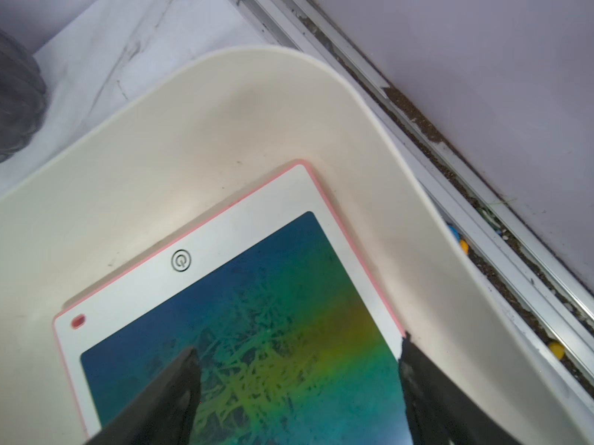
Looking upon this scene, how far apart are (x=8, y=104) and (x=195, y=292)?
17.8 cm

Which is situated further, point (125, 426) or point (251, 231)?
point (251, 231)

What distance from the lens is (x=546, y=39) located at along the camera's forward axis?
4.27 inches

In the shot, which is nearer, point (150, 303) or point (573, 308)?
point (150, 303)

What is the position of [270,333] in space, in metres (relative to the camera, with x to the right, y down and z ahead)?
(-0.015, 0.060, 0.147)

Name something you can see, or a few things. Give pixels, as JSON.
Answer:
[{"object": "box wall", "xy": [388, 161]}]

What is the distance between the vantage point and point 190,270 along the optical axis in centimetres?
15.4

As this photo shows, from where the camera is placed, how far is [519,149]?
155 millimetres

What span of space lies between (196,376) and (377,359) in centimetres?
9.6

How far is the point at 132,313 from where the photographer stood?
15.4 centimetres

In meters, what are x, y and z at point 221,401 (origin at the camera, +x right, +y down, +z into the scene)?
(-0.043, 0.096, 0.145)

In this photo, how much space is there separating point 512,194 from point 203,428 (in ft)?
0.81

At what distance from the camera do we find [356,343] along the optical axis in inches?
5.62

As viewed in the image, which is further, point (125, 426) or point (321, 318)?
point (321, 318)

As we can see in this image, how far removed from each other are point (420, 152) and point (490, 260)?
90 millimetres

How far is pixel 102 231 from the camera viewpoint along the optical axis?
151mm

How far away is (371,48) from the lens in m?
0.20

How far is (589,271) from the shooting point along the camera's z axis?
0.556 ft
